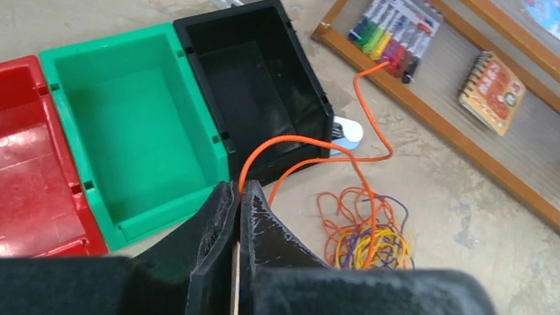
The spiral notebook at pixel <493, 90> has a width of 8.6 centimeters.
